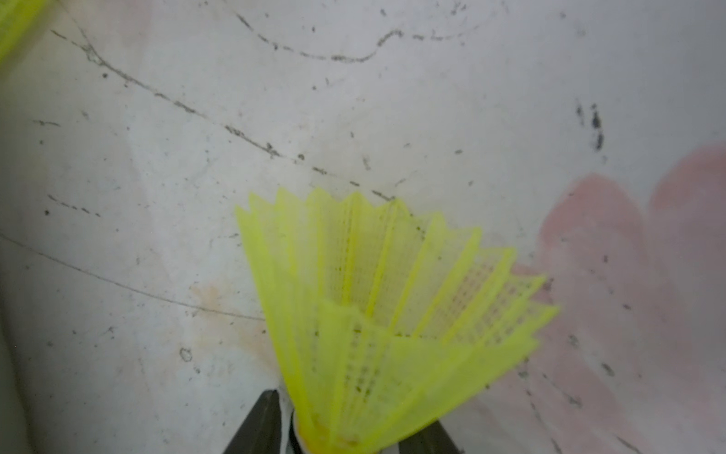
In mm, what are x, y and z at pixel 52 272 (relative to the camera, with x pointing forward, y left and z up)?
(100, 111, -15)

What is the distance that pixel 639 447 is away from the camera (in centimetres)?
9.9

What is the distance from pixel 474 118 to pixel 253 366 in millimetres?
103

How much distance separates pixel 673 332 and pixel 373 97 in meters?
0.11

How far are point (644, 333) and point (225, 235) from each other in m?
0.13

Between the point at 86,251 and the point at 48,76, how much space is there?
0.06m

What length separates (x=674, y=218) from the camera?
3.89 inches

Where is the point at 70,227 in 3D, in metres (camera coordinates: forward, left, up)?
(0.100, 0.104, 0.000)

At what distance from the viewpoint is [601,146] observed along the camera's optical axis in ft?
0.32

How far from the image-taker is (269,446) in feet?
0.25

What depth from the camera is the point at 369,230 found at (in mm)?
99

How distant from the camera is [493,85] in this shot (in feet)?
0.32

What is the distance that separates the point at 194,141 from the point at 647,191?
0.463 feet

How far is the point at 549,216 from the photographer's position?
99 mm

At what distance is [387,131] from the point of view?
99 millimetres

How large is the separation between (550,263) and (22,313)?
181mm

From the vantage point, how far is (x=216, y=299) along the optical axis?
10.0 centimetres

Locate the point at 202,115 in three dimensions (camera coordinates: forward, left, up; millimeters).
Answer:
(99, 54, 35)
